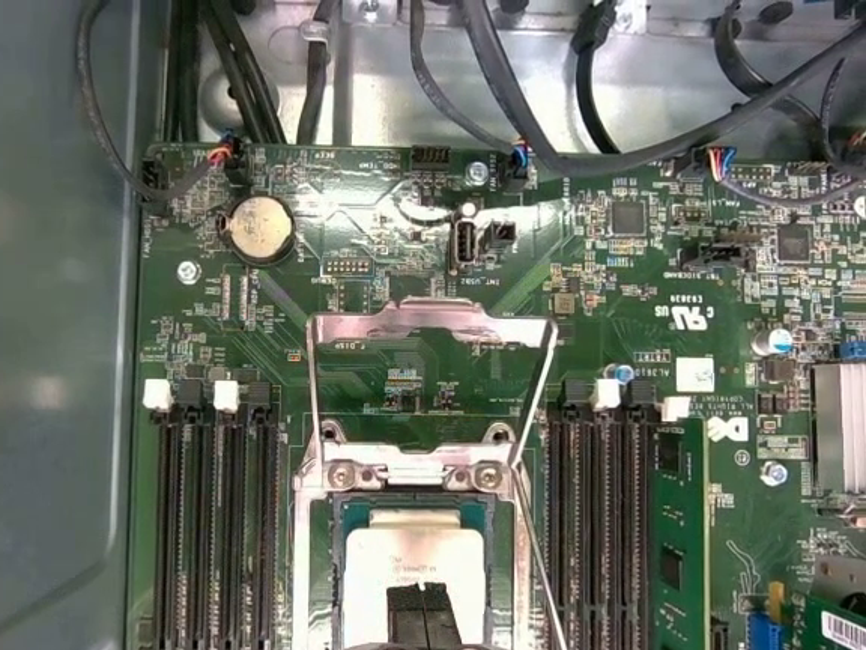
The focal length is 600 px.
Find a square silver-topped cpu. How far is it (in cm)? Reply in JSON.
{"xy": [418, 546], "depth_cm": 18.4}
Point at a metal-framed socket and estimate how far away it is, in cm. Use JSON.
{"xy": [360, 476], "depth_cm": 18.8}
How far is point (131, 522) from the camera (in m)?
0.188
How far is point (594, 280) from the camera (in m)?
0.199
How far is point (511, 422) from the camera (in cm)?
19.5
